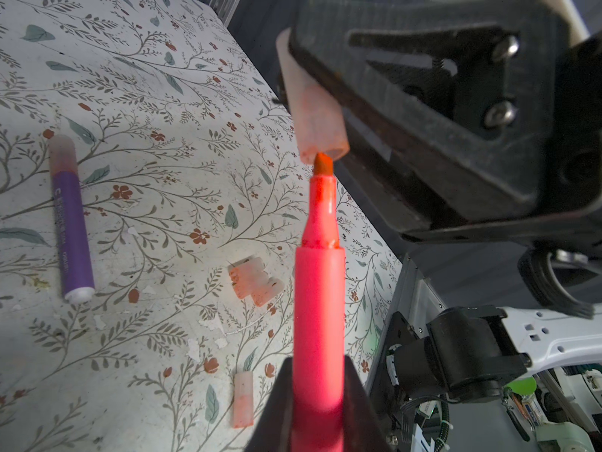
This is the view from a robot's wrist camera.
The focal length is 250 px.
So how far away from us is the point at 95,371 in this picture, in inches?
6.7
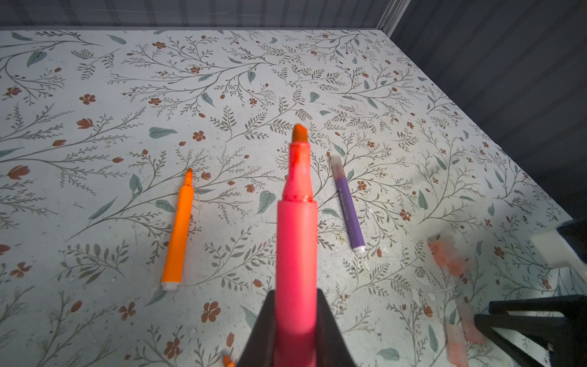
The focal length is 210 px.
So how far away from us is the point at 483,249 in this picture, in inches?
12.4
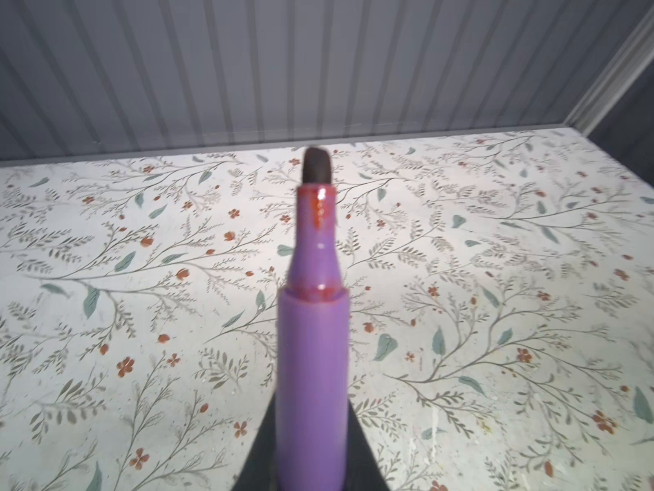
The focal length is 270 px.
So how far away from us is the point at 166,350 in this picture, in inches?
10.7
